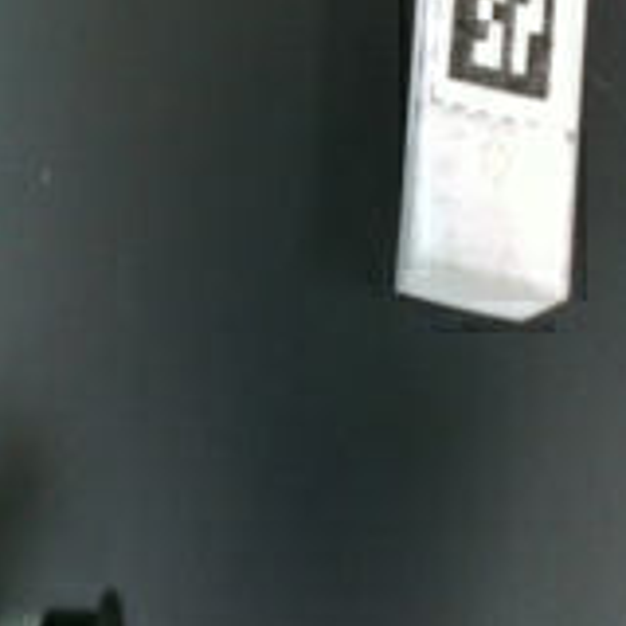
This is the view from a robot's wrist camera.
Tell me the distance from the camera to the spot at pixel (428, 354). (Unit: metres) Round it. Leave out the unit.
0.15
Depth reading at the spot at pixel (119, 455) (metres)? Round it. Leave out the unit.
0.15
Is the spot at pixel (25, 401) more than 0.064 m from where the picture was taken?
yes
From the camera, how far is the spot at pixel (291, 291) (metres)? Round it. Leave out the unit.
0.15
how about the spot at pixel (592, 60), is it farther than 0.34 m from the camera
no
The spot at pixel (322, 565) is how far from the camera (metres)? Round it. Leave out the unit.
0.15
